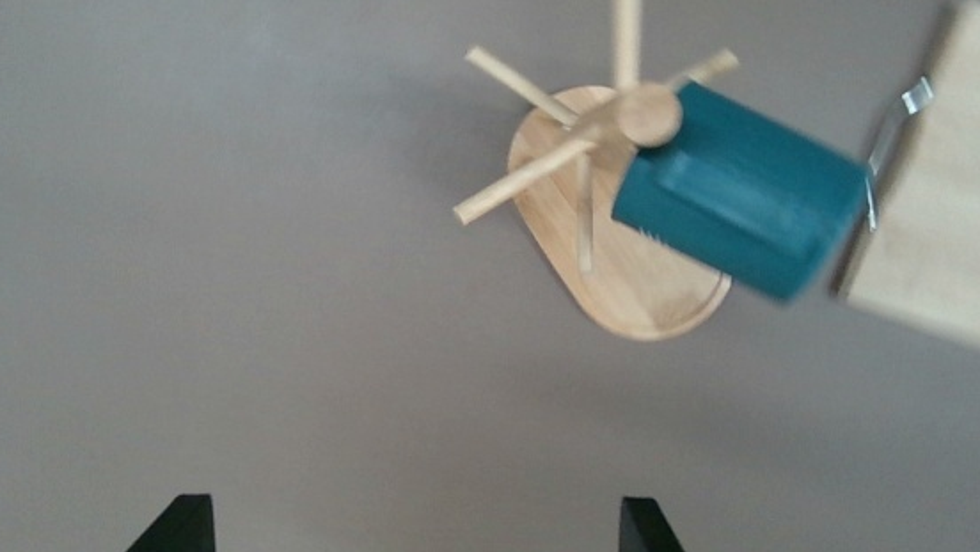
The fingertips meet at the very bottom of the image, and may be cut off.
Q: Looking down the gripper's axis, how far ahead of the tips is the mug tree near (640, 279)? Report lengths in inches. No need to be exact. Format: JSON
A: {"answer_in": 16}
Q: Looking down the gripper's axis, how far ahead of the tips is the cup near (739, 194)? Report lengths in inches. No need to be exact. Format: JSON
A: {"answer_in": 5}
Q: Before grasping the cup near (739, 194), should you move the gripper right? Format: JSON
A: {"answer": true}
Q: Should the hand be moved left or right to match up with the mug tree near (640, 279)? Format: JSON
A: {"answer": "right"}
